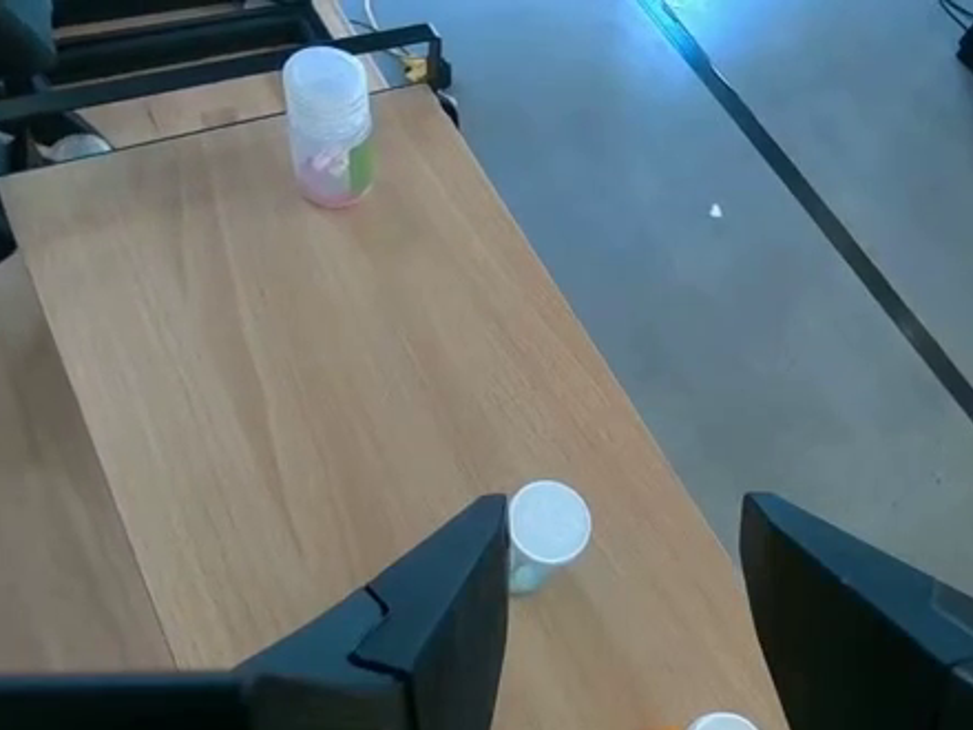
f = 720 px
- Which side of the photo, bottom or top, should a crop start from so that the pinkish bottle near (326, 124) disappears before the white-capped bottle near (547, 538)?
- top
- If the picture were flipped upside down, would the white-capped bottle near (547, 538) be above the pinkish bottle near (326, 124)?
- yes
- Which way should the wrist shift in the image, right or left, to go from hovering above the pinkish bottle near (326, 124) to hovering above the white-capped bottle near (547, 538)?
- right
- To make the pinkish bottle near (326, 124) bump the white-capped bottle near (547, 538) by a sideways shove, should the shove go leftward or rightward, as the camera sees it?
- rightward
